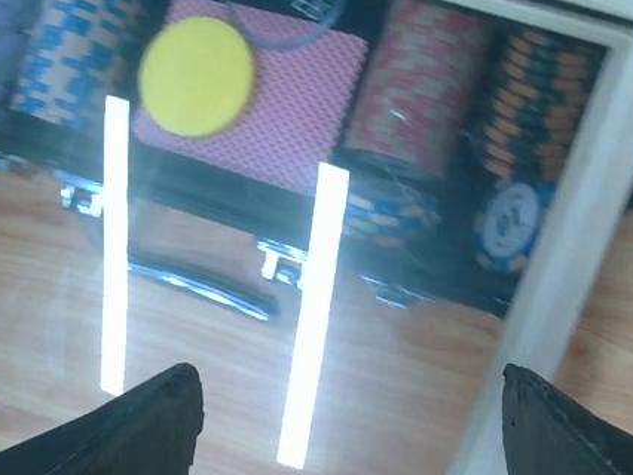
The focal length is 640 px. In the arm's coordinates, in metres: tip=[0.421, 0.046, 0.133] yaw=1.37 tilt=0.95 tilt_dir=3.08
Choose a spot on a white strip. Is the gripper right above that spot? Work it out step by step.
White strip: at (335, 178)
Where the gripper would land: (411, 363)
Offset right in the picture ≈ -0.025 m
Offset up in the picture ≈ 0.071 m
Picture right, in the arm's axes = (cos(yaw), sin(yaw)) = (cos(1.37), sin(1.37)) = (0.199, 0.980)
Picture up, in the arm's axes = (-sin(yaw), cos(yaw)) = (-0.980, 0.199)
Move = offset right × picture right + offset up × picture up = -0.025 × (0.199, 0.980) + 0.071 × (-0.980, 0.199) = (-0.075, -0.010) m
New position = tip + move = (0.421, 0.046) + (-0.075, -0.010) = (0.346, 0.036) m
Length of the move = √((-0.075)² + (-0.010)²) = 0.076 m
Lined up (within 0.02 m)? 0.076 ≥ 0.02, so no
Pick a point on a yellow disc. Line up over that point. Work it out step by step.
Yellow disc: at (198, 67)
Where the gripper would land: (411, 363)
Offset right in the picture ≈ -0.083 m
Offset up in the picture ≈ 0.120 m
Picture right, in the arm's axes = (cos(yaw), sin(yaw)) = (cos(1.37), sin(1.37)) = (0.199, 0.980)
Picture up, in the arm's axes = (-sin(yaw), cos(yaw)) = (-0.980, 0.199)
Move = offset right × picture right + offset up × picture up = -0.083 × (0.199, 0.980) + 0.120 × (-0.980, 0.199) = (-0.134, -0.057) m
New position = tip + move = (0.421, 0.046) + (-0.134, -0.057) = (0.287, -0.011) m
Length of the move = √((-0.134)² + (-0.057)²) = 0.146 m
Already lined up (within 0.02 m)? 0.146 ≥ 0.02, so no
